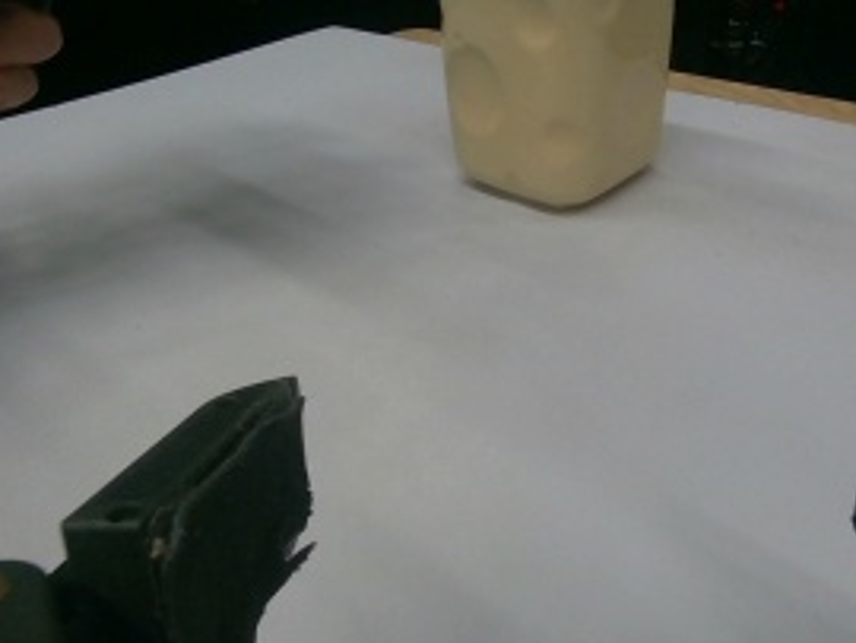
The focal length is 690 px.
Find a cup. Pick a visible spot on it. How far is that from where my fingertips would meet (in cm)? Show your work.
Where the fingertips would meet: at (567, 419), depth ≈ 11.2 cm
Cup: at (562, 96), depth ≈ 27.8 cm
Ahead = object depth - fingertip depth = 27.8 - 11.2 = 16.6 cm
Right of the fingertips ≈ 1.1 cm
Down from the fingertips ≈ -12.1 cm
Straight-line distance = √(ahead² + right² + down²) = √(16.6² + 1.1² + (-12.1)²) = 20.6 cm
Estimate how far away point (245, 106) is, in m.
0.47
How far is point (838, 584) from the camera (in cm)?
16.4
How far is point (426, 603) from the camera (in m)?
0.17
